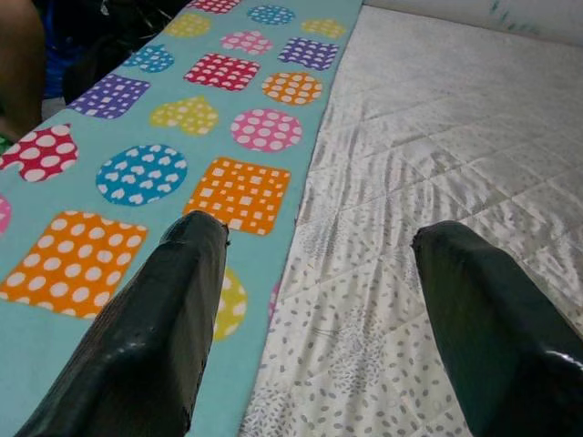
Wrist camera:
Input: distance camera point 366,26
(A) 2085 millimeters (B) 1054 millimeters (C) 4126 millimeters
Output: (B) 1054 millimeters
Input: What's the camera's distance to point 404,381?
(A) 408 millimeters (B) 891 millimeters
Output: (A) 408 millimeters
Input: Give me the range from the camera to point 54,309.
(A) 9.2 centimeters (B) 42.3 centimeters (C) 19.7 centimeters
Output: (B) 42.3 centimeters
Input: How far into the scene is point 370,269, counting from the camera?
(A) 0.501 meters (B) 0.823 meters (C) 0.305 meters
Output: (A) 0.501 meters
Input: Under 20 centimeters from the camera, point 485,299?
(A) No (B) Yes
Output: (B) Yes
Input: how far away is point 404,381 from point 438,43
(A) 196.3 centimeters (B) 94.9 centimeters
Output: (B) 94.9 centimeters
